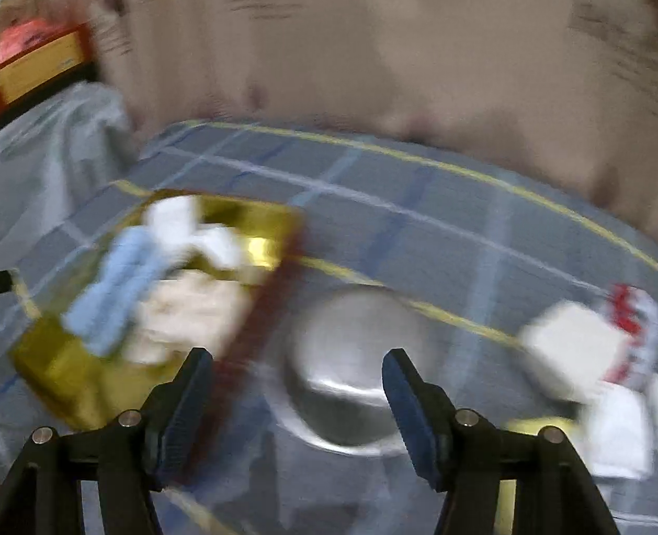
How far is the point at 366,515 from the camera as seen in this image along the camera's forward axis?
0.478 ft

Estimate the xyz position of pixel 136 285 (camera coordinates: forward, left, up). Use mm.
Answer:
(227, 155, -14)

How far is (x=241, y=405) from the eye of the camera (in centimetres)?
19.5

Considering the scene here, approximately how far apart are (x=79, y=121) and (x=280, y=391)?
2.778 feet

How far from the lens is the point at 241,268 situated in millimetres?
247

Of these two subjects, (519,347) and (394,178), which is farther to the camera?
(394,178)

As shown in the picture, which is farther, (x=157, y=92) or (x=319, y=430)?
(x=157, y=92)

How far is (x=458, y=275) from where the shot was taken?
0.27 meters

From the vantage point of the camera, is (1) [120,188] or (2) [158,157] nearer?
(1) [120,188]

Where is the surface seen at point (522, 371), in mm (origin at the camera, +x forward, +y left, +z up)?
(205, -149, -78)

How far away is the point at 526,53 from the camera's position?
257 millimetres

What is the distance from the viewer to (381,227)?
0.31m

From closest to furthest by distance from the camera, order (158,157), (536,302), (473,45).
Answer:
(536,302) → (473,45) → (158,157)

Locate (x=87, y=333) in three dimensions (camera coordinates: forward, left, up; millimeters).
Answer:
(196, 187, -52)

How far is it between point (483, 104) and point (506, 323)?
26.8 cm

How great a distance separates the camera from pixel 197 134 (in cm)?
50.2

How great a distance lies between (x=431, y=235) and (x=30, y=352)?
1.258 feet

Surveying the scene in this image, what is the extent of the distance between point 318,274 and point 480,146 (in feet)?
0.93

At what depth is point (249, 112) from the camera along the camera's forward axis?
20.51 inches

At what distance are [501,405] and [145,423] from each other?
0.714ft

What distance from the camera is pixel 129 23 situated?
356 millimetres

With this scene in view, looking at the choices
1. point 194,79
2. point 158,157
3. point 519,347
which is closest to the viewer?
point 519,347

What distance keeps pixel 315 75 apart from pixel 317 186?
0.19 metres
